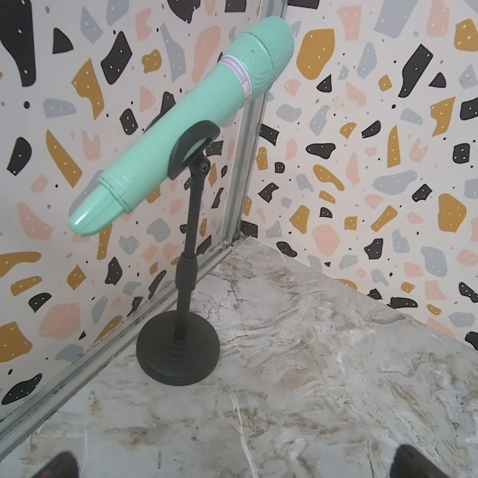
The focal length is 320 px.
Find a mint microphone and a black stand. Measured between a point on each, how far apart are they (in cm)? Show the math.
Mint microphone: pixel (250, 67), depth ≈ 24.6 cm
Black stand: pixel (178, 345), depth ≈ 42.4 cm
Difference across the image ≈ 25.1 cm
Depth difference = 42.4 - 24.6 = 17.8 cm
Total distance = sqrt(difference across the image^2 + depth difference^2) = sqrt(25.1^2 + 17.8^2) = 30.8 cm
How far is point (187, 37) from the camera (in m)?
0.386
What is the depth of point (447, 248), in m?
0.531
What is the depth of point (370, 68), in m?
0.465
